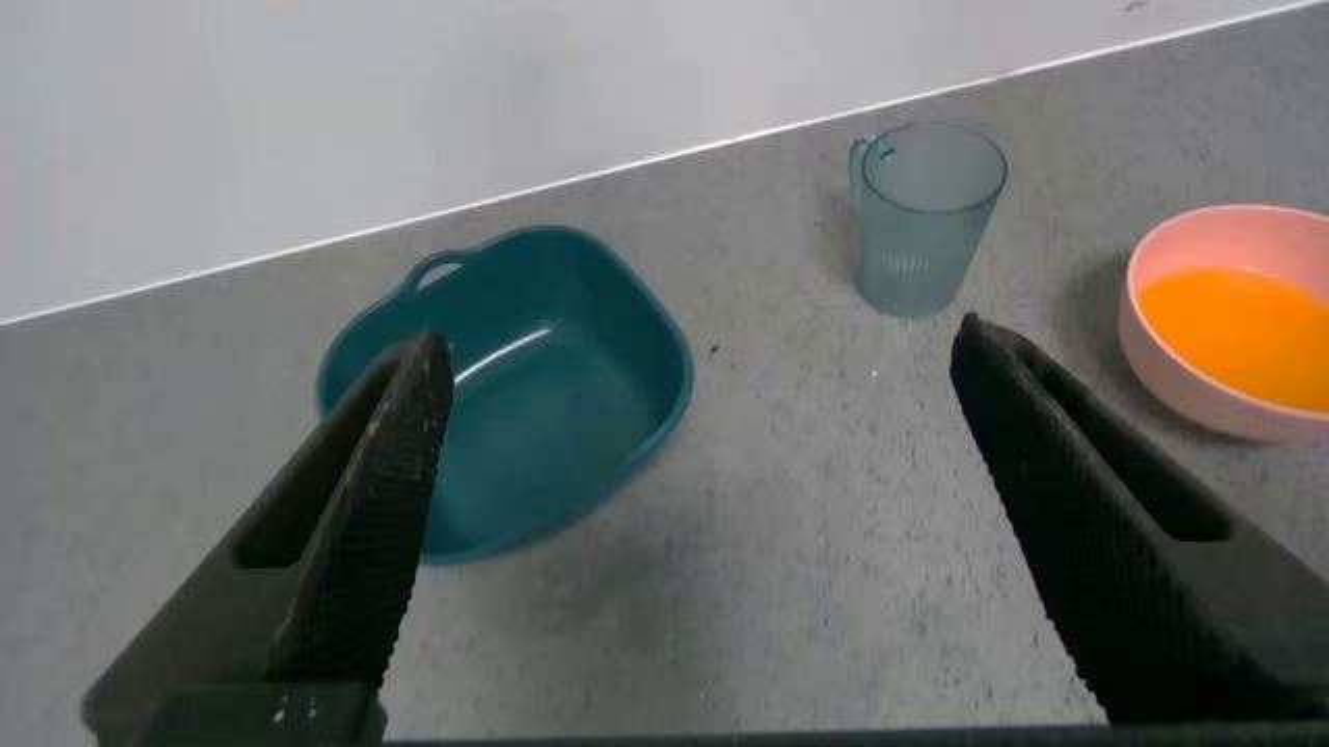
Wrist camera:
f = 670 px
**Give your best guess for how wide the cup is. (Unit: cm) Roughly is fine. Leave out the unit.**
8

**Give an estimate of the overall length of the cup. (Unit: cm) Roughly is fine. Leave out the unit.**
13

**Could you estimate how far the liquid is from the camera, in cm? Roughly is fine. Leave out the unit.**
40

